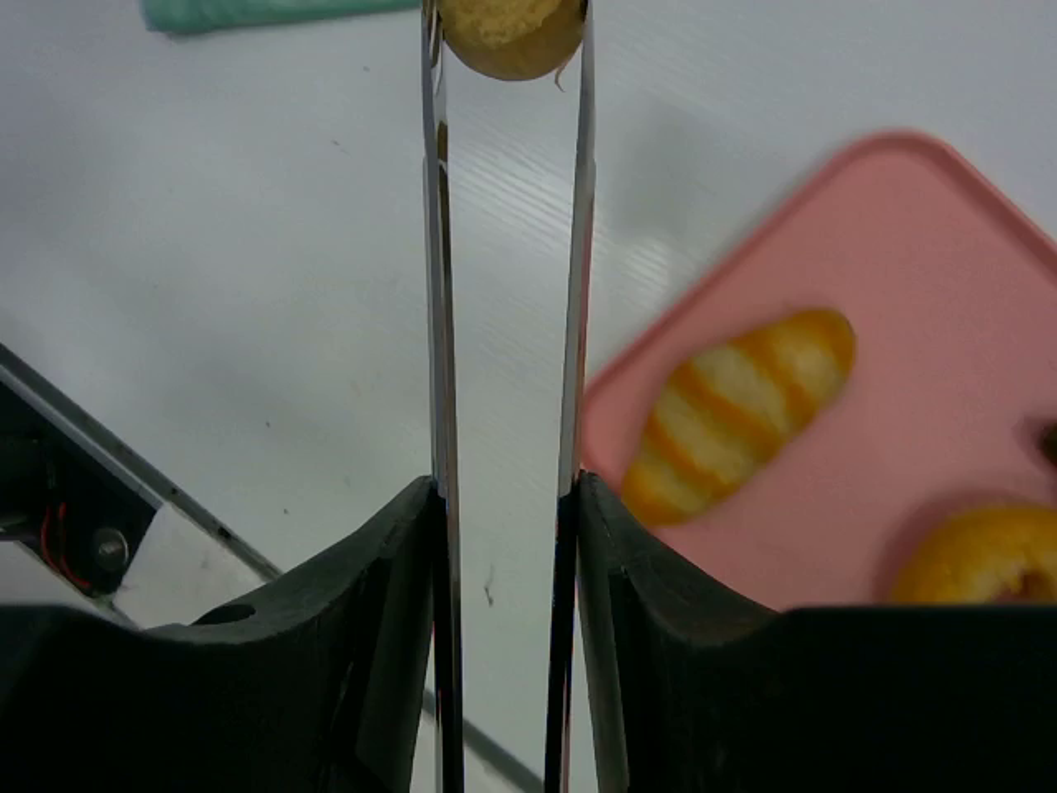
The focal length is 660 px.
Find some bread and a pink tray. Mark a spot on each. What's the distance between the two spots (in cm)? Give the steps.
Bread: pixel (735, 403), depth ≈ 28.0 cm
Pink tray: pixel (897, 238), depth ≈ 29.1 cm
Gap in the image plane ≈ 10.7 cm
Depth gap = 29.1 − 28.0 = 1.1 cm
Straight-line distance = √(gap in the image plane² + depth gap²) = √(10.7² + 1.1²) = 10.8 cm
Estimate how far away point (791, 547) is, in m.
0.31
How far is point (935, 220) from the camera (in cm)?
28.7
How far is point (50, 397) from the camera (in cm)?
44.4
